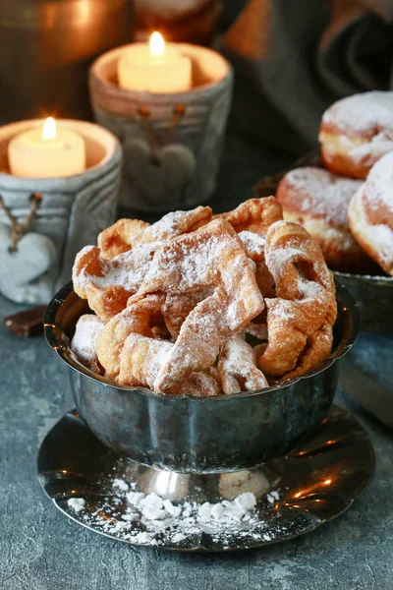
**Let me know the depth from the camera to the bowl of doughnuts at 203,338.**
About 58.5 centimeters from the camera.

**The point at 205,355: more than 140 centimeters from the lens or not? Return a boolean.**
False

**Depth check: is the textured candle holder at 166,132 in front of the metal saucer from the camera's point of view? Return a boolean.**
False

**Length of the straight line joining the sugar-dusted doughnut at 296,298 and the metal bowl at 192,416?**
It comes to 7.6 centimeters.

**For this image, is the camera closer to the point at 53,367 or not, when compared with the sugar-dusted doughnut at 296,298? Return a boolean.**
False

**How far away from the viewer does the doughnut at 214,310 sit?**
That's 59.7 centimeters.

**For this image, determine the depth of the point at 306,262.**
Roughly 62.9 centimeters from the viewpoint.

